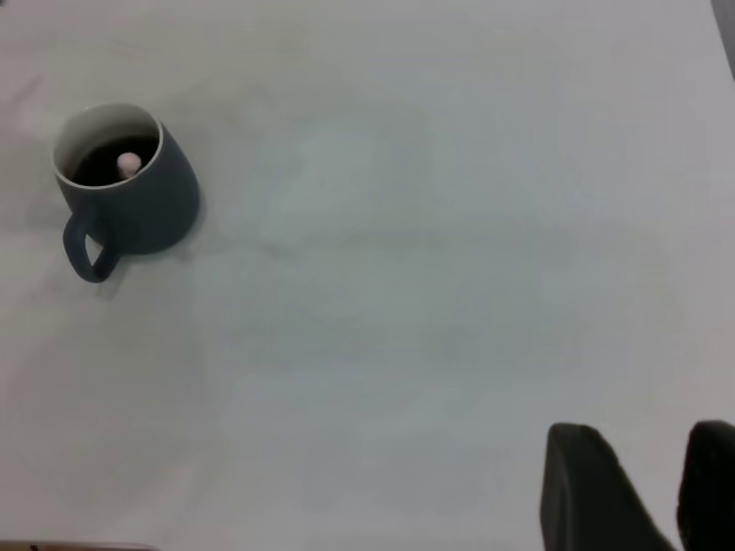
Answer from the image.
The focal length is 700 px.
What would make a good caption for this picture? A gripper hovers over a nearly empty pale surface with a lone mug off to one side.
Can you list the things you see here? There is a dark mug with a small pale pink item inside it, a pale tabletop, and two black gripper fingers.
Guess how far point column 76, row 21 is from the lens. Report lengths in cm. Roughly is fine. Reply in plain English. Depth: 69 cm.
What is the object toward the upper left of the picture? It is a dark blue-grey mug with a handle.
